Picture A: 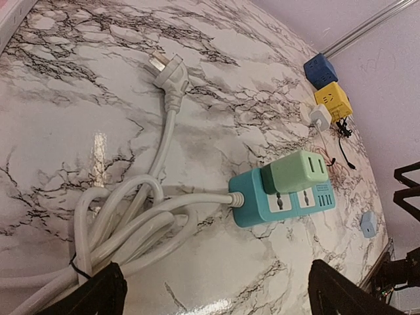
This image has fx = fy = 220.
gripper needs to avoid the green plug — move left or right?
Left.
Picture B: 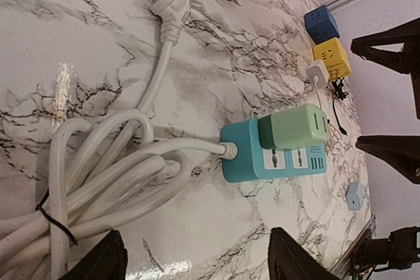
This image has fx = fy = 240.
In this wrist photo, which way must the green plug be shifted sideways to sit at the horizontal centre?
Left.
